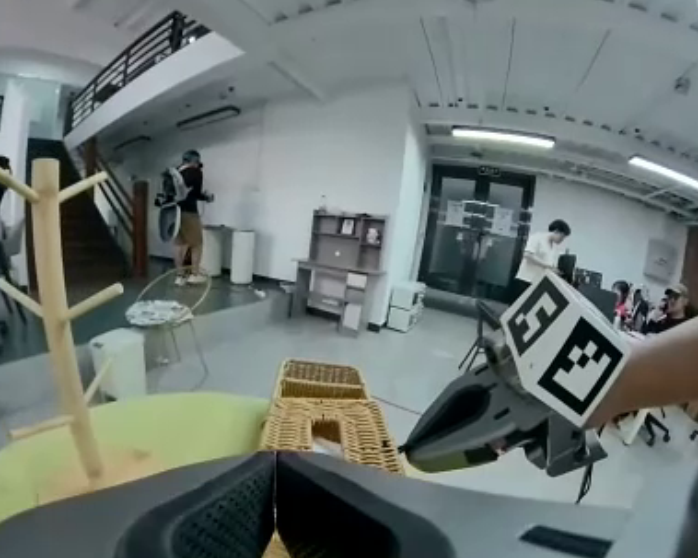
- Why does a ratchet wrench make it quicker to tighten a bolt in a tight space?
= It turns the bolt in one direction and slips freely in the other, so you can swing it back and forth without lifting it off.
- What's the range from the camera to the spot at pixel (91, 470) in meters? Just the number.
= 0.16
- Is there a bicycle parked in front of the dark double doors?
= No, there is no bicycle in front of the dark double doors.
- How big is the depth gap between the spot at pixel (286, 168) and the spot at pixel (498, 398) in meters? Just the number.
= 3.26
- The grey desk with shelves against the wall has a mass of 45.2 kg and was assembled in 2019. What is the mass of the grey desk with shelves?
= The grey desk with shelves has a mass of 45.2 kg.
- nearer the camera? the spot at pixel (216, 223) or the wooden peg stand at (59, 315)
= wooden peg stand at (59, 315)
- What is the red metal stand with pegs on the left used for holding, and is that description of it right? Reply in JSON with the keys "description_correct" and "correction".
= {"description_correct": false, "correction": "The stand with pegs is pale and looks wooden, not red metal, and nothing can be seen hanging on it."}
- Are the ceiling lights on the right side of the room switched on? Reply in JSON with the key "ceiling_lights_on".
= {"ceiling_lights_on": true}
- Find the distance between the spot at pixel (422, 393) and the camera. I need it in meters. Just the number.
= 2.08
